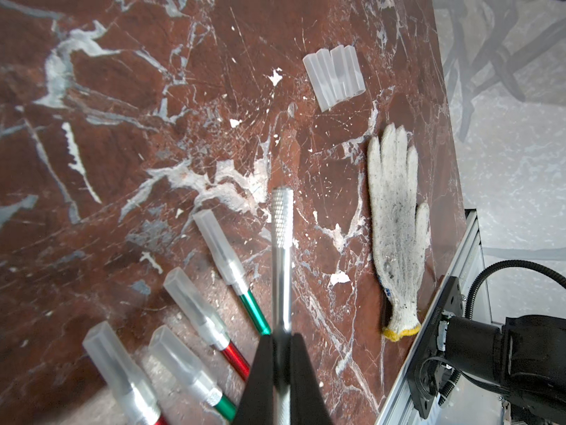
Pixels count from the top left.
Okay, the spot at pixel (354, 39) versus the knife at (282, 258): which one's closer to the camera? -> The knife at (282, 258).
From the camera, how far is the spot at pixel (399, 383)? -> Approximately 27 cm.
How far into the scene is the spot at pixel (195, 51), counting from the camera? -> Approximately 13 cm.
Work out how far the knife at (282, 258) is from the spot at pixel (275, 343). -> Approximately 3 cm.
What distance is the spot at pixel (380, 219) from the camera at? -> Approximately 24 cm.
